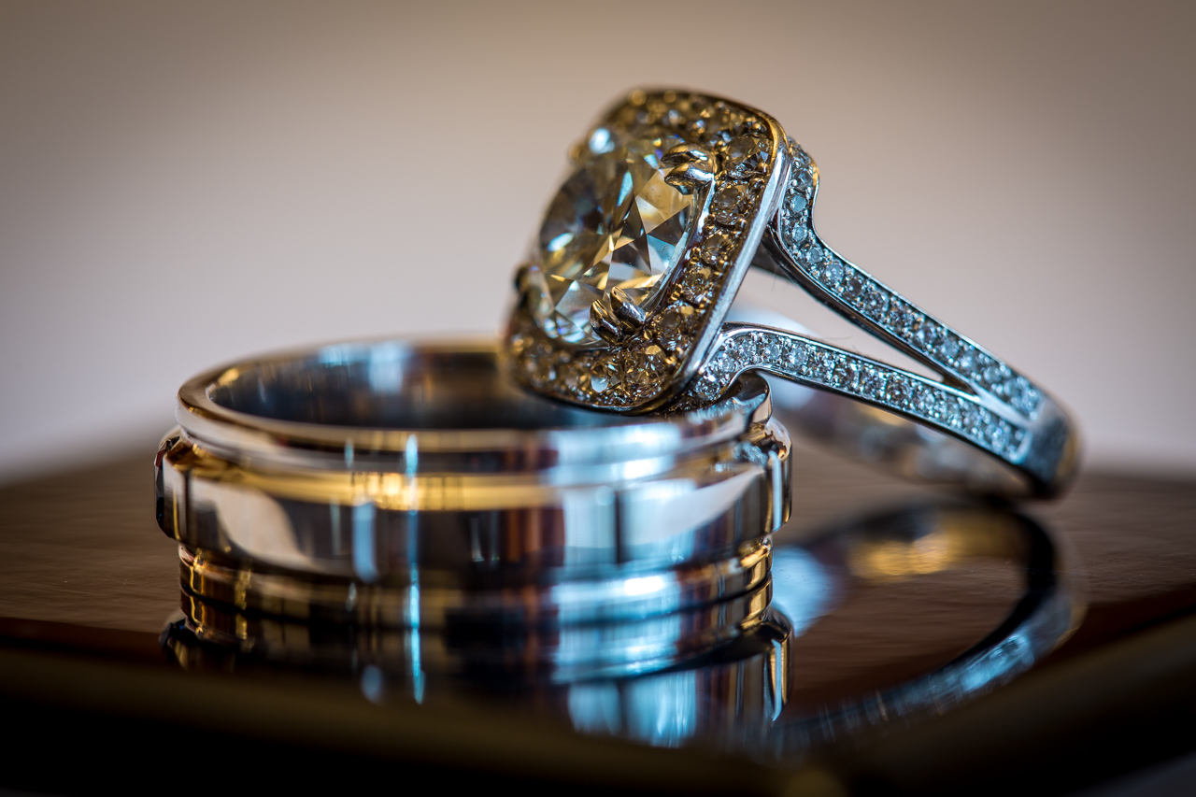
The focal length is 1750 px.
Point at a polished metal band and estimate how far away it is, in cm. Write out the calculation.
Location: (468, 514)
Edge pixels: (162, 490), (764, 537)
Size in pixels = √((764 - 162)² + (537 - 490)²) = 604 px
True size ≈ 1.9 cm
Depth = focal length × true size / size in pixels = 1750 × 1.9 / 604 = 5.5 cm
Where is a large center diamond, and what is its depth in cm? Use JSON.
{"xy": [607, 234], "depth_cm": 6.5}
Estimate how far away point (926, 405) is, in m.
0.066
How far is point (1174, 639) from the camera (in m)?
0.056
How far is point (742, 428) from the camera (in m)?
0.059
